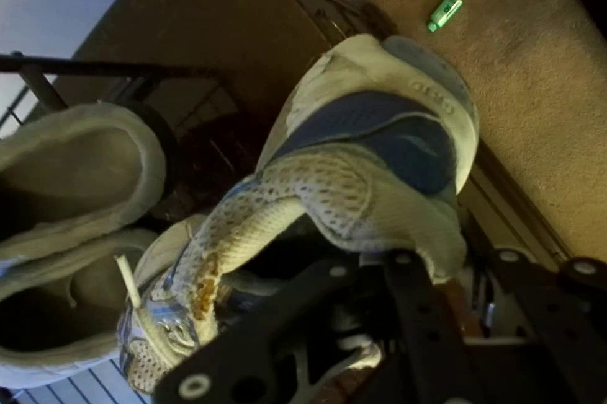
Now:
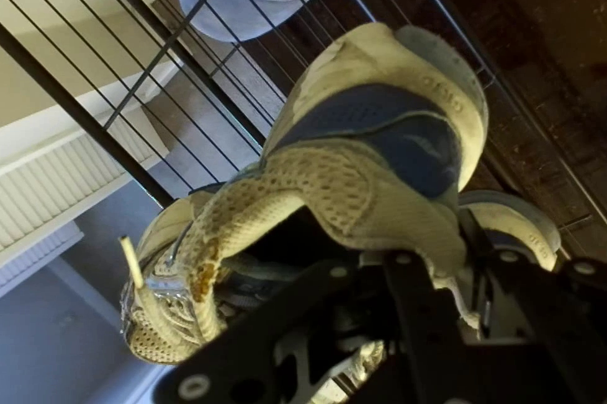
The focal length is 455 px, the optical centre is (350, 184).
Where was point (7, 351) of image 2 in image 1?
out of view
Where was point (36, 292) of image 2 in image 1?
out of view
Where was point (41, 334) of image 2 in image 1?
out of view
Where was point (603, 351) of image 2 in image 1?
on the gripper
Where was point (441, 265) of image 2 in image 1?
on the gripper
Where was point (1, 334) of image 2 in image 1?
out of view
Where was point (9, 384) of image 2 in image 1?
out of view
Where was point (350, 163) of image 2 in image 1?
moved
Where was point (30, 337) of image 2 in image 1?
out of view
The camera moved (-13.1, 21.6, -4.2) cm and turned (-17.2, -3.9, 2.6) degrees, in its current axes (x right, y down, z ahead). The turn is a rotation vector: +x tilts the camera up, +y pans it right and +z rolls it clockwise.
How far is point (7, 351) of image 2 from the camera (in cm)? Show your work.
Same point in image 1: out of view, so can't triangulate
Depth ~ 206.5 cm
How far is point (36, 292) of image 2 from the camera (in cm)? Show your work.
Same point in image 1: out of view, so can't triangulate
Depth ~ 219.0 cm
